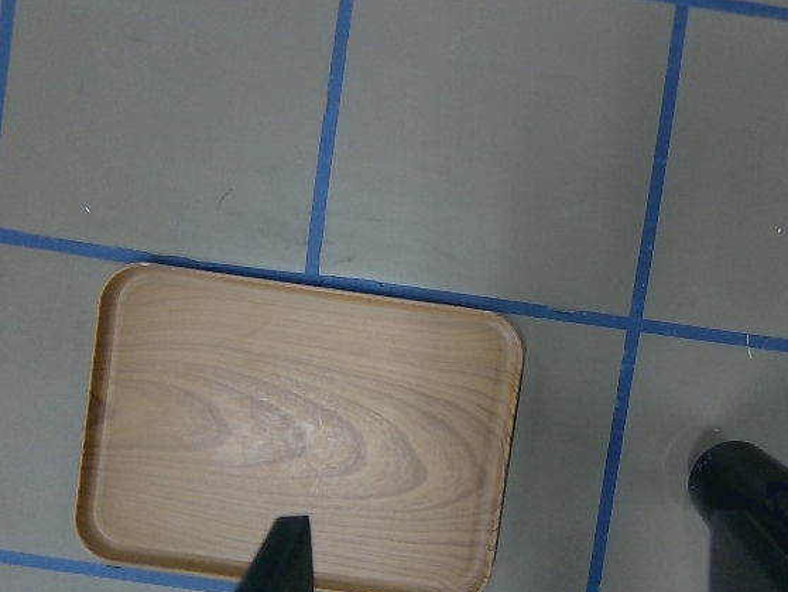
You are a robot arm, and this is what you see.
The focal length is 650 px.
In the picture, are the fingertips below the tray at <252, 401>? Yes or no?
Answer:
yes
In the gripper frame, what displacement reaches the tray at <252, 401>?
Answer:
6.4 inches left; 2.2 inches down; 12.6 inches forward
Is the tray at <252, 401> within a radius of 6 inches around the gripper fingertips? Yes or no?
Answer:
no
